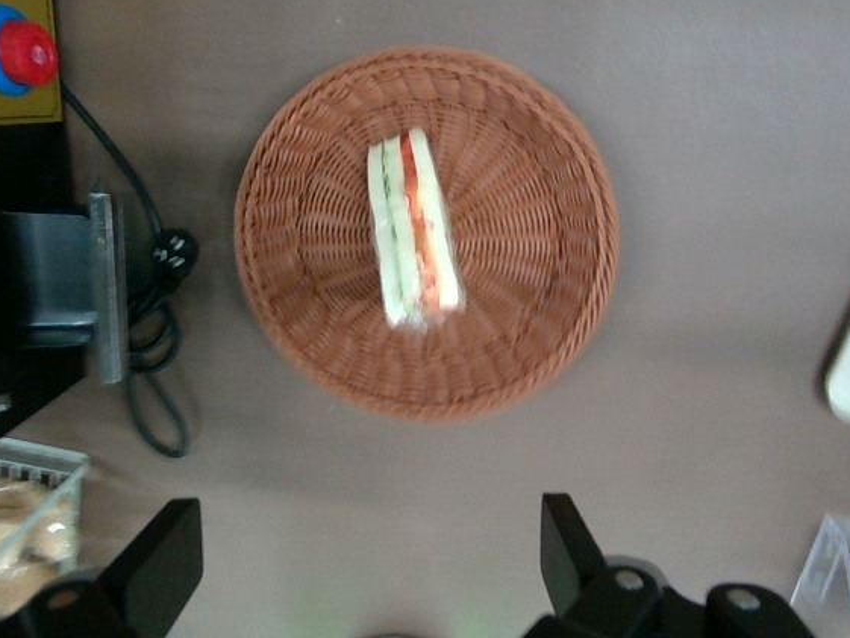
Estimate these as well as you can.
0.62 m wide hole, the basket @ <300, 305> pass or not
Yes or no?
yes
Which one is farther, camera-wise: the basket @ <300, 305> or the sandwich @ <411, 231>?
the basket
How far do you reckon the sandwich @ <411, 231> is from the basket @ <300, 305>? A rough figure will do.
~0.13 m
